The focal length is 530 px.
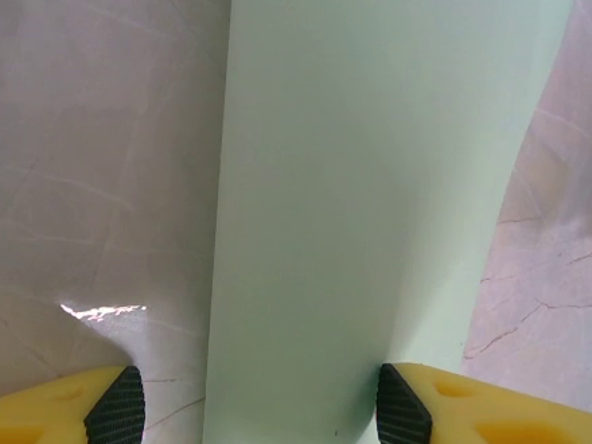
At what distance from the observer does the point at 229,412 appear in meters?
0.109

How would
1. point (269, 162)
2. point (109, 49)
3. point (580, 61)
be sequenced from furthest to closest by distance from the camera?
point (580, 61) > point (269, 162) > point (109, 49)

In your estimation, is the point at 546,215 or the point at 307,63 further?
the point at 546,215

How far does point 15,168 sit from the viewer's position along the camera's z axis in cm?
6.7

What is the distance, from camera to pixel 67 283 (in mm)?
78

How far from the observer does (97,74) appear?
0.225ft

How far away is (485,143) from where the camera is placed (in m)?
0.126

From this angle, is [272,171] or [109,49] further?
[272,171]

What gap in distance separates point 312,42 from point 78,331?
0.060 m

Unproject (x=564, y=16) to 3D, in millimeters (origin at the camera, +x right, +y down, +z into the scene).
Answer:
(63, -48, 126)

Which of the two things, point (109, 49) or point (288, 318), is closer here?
point (109, 49)

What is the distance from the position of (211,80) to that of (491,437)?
0.063m

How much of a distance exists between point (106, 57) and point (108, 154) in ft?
0.045

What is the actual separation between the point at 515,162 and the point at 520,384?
0.092 m

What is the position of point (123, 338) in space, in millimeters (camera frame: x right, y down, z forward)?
(-29, 20, 88)

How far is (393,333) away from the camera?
5.22 inches

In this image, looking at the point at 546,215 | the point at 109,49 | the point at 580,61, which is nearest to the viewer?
the point at 109,49

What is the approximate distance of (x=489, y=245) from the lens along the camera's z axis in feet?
0.474

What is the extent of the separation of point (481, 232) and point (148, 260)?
0.294 ft

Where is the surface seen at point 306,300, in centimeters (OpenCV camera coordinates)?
(0.2, 1.6, 10.9)

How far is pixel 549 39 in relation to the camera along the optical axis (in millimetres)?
126

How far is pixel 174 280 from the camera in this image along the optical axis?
89mm

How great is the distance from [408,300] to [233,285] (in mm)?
52
